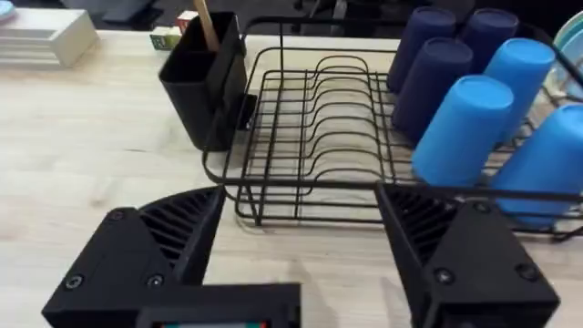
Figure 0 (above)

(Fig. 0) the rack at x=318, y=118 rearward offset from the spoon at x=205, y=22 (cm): 7.1
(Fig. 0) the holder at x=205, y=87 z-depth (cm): 31.5
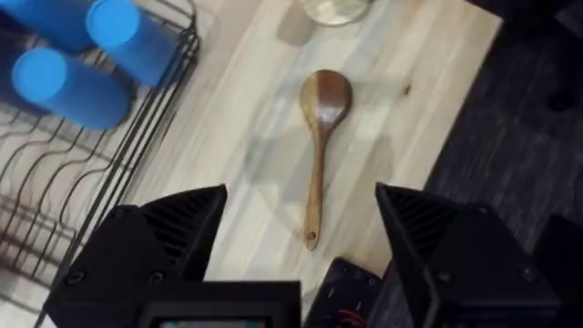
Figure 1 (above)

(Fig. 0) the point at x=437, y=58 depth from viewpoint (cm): 34.4
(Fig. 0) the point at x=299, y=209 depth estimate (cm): 37.2
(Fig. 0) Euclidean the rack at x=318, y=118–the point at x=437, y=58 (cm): 17.9
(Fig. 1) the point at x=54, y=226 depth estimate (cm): 43.4
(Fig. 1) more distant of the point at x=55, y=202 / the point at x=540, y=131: point at x=540, y=131
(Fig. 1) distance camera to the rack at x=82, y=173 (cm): 44.1
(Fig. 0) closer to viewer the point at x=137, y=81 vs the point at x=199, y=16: point at x=199, y=16
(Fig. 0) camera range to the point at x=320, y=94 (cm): 50.8
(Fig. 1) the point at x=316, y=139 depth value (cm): 44.2
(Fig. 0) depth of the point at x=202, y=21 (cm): 40.3
